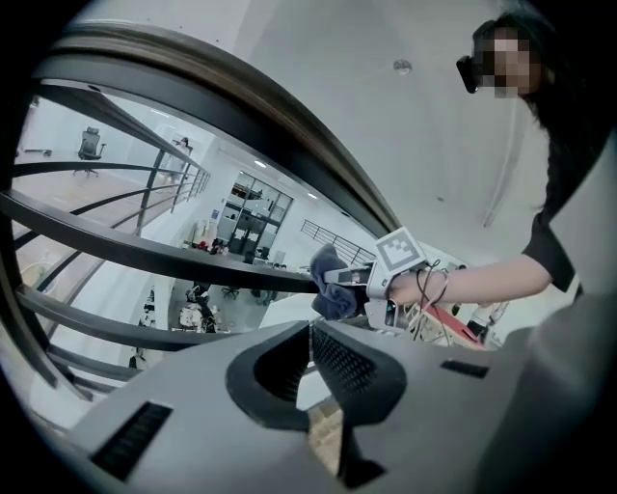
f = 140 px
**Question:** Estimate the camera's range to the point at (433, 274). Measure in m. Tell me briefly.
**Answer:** 0.199 m.

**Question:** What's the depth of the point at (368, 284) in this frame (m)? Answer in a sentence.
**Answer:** The camera is 0.227 m from the point at (368, 284).

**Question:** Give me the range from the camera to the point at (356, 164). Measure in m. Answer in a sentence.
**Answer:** I'd say 0.227 m.

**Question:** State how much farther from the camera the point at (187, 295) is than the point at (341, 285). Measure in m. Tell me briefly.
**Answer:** Roughly 2.856 m farther from the camera.

